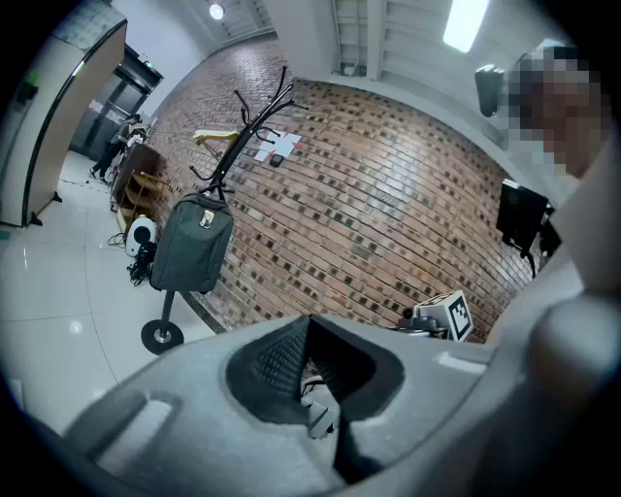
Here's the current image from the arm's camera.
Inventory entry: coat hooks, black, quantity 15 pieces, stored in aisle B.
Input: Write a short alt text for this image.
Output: Fisheye view from a gripper in a room with a brick wall and a bag on a coat rack.
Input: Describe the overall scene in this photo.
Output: A wide-angle view looks past a grey gripper with dark jaws into an indoor room with a brick wall and a shiny tiled floor. A dark bag hangs on a black coat stand, and various items sit along the wall behind it. Part of a person with a blurred-out face is visible at the upper right.
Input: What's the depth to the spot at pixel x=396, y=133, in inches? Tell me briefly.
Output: 32.6 in.
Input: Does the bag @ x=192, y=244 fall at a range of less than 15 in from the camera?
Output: no
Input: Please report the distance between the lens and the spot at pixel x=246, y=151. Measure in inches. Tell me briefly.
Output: I'd say 40.5 in.
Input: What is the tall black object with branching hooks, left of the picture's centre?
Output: A coat stand
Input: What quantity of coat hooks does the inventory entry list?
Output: 15 pieces
